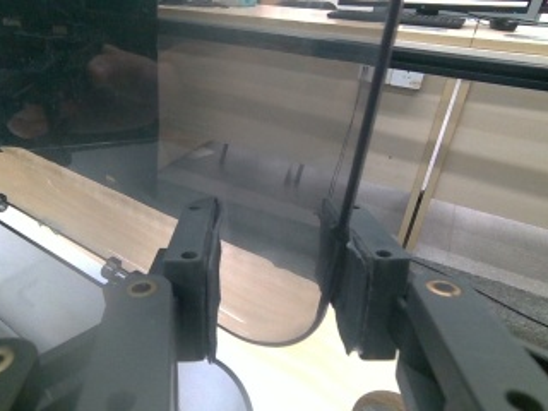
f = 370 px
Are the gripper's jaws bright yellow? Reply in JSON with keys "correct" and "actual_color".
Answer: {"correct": false, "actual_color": "dark grey"}
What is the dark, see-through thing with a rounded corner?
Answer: It is a tinted transparent panel, which looks like glass or plastic.
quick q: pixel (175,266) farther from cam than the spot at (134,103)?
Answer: No.
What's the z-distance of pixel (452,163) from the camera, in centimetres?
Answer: 120.5 centimetres.
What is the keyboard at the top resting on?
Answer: The keyboard is resting on a wooden desk.
